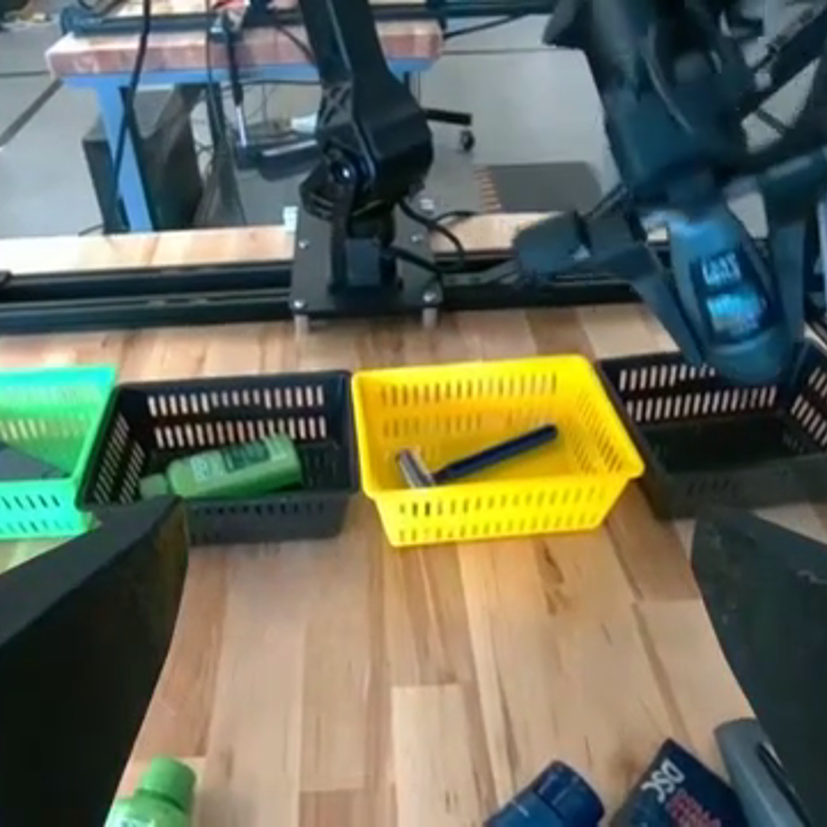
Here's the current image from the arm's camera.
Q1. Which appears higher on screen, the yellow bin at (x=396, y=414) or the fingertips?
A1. the yellow bin at (x=396, y=414)

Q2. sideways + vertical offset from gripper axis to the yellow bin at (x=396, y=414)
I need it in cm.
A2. right by 0.1 centimeters; down by 10.9 centimeters

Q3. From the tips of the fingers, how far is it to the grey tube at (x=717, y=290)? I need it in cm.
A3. approximately 30.4 centimeters

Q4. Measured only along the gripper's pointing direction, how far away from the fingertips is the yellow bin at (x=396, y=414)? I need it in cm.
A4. approximately 36.7 centimeters

